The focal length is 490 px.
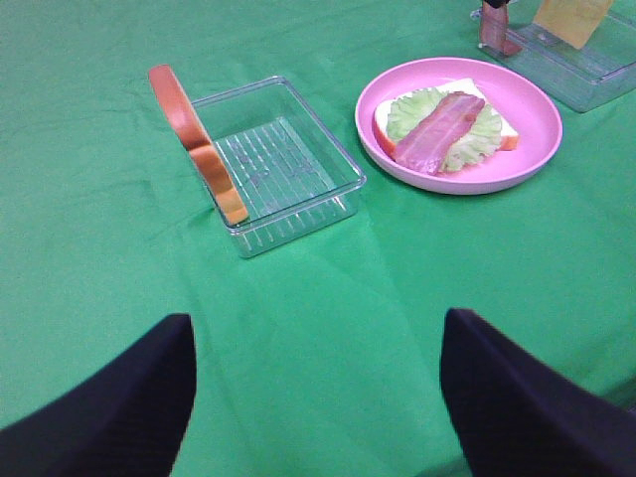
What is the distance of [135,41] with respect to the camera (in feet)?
2.329

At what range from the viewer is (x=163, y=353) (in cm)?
9.7

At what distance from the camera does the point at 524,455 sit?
0.080 metres

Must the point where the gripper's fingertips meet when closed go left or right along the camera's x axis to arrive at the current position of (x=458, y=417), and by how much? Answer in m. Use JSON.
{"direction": "right", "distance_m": 0.032}

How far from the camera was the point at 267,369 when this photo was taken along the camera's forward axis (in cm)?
37.6

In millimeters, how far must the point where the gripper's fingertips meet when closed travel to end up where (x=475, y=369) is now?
39

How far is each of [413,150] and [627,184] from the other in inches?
8.28

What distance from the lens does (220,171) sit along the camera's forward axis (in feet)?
1.377

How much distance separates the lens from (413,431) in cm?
34.2

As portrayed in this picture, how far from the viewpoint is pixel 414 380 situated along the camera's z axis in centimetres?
36.5

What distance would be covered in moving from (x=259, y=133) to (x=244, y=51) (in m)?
0.185

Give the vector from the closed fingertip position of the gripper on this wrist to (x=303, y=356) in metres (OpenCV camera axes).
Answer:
(-0.010, 0.077, 0.260)

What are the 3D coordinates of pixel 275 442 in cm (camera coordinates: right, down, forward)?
(-2.8, 15.6, 34.1)

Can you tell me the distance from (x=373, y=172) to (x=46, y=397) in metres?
0.347

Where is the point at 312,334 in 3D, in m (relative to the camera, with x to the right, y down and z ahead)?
(-0.003, 0.094, 0.393)

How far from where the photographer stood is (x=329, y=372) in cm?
37.2

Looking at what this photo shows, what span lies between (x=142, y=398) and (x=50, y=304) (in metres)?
0.390

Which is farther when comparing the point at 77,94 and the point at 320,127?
the point at 77,94

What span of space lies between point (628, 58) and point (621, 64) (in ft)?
0.066

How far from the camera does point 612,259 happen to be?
1.406 feet

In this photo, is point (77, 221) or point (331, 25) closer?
point (77, 221)

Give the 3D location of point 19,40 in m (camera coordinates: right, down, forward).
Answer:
(-0.434, -0.258, 0.724)

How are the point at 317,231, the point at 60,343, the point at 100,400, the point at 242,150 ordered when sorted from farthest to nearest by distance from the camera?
the point at 242,150, the point at 317,231, the point at 60,343, the point at 100,400

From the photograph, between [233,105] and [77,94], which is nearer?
[233,105]

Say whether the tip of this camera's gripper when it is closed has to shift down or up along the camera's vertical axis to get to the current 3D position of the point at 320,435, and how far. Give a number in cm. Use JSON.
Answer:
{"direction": "down", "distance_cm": 12.1}

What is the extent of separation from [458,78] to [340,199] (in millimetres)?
249

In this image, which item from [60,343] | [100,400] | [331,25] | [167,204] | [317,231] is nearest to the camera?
[100,400]
